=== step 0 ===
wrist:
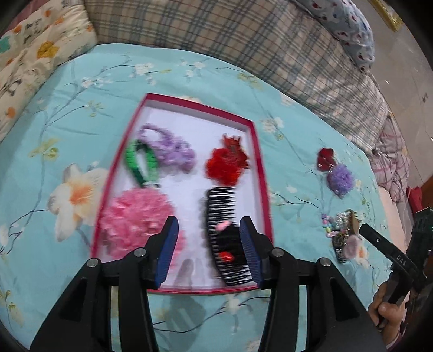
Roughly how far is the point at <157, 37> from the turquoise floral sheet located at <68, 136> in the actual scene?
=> 350 mm
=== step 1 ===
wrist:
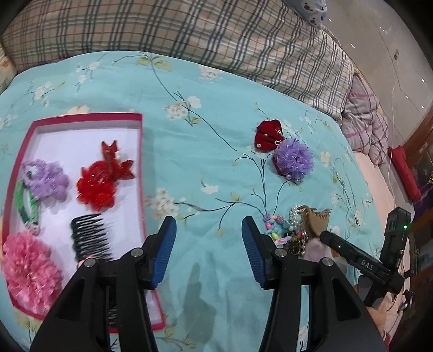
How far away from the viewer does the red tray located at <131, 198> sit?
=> 197 mm
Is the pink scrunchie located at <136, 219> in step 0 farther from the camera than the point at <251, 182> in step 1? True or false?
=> False
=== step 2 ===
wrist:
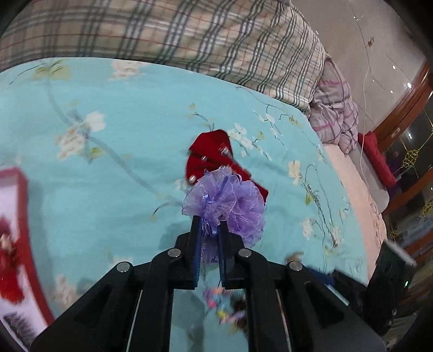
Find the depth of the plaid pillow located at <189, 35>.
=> 242 mm
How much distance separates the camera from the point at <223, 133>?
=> 233 mm
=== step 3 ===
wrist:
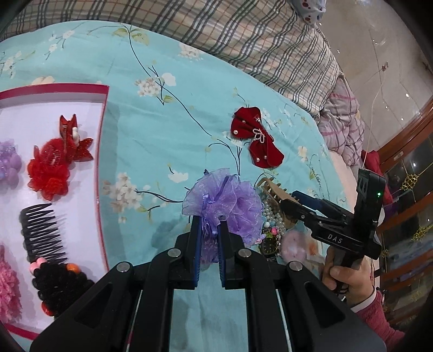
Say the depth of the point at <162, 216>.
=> 182 mm
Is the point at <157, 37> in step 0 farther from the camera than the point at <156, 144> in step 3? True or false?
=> True
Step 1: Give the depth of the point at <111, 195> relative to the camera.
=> 177 mm
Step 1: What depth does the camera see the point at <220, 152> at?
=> 291 mm
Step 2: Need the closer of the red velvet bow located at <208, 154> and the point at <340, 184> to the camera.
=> The red velvet bow located at <208, 154>
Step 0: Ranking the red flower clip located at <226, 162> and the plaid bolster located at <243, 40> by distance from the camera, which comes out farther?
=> The plaid bolster
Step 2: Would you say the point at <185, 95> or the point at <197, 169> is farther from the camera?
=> The point at <185, 95>
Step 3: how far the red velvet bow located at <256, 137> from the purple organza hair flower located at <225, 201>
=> 215 mm
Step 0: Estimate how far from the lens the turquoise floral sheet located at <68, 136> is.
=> 195 mm
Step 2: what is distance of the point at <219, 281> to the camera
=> 166 mm
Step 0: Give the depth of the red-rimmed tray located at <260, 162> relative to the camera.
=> 268 mm
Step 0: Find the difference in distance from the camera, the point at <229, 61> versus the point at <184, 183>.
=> 156 mm
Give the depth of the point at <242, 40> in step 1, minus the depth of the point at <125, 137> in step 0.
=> 122 mm
